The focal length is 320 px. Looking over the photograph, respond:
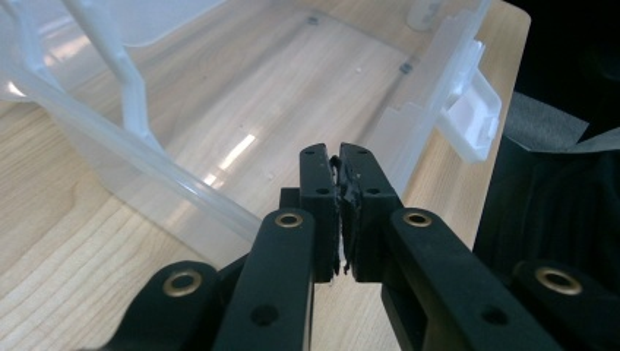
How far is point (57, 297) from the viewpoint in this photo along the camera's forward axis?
0.173 metres

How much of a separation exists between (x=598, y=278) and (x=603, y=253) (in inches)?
0.68

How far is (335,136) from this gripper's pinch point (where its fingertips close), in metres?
0.165

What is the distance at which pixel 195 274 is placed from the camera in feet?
0.201

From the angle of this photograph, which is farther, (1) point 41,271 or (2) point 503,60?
(2) point 503,60

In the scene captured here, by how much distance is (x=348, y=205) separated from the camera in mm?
91

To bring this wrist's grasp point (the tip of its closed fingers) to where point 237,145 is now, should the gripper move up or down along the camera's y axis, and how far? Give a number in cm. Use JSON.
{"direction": "up", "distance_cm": 3.1}

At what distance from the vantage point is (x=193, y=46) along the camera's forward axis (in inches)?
11.95

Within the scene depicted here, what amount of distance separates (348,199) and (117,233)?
0.561 ft

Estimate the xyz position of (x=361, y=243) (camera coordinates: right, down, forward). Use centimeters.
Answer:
(1.4, 1.8, 8.6)

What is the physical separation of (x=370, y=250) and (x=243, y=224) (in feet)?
0.138

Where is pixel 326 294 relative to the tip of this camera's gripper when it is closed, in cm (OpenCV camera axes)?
(0.1, 6.7, 8.6)

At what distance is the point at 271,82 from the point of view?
29.4 cm

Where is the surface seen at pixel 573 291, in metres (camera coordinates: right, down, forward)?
(0.046, 0.020, 0.055)

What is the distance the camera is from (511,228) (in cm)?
27.4

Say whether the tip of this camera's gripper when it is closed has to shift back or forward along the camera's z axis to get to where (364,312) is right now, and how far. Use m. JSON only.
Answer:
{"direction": "forward", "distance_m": 0.084}

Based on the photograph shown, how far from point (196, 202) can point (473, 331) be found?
0.089 m

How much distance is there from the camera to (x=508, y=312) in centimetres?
5.0

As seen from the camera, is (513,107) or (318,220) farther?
(513,107)

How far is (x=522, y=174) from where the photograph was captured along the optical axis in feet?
1.090

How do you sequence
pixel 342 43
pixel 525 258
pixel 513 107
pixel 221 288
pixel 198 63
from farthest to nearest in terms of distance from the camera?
pixel 513 107 → pixel 342 43 → pixel 198 63 → pixel 525 258 → pixel 221 288

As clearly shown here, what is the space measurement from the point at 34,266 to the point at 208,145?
12.7cm

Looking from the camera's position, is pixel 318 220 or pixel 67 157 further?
pixel 67 157

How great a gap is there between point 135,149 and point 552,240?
0.962 feet

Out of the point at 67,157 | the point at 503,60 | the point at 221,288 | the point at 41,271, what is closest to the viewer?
the point at 221,288

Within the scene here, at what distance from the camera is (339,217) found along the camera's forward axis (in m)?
0.095

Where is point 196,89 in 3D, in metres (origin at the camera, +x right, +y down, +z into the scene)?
(-0.098, -0.074, 0.273)
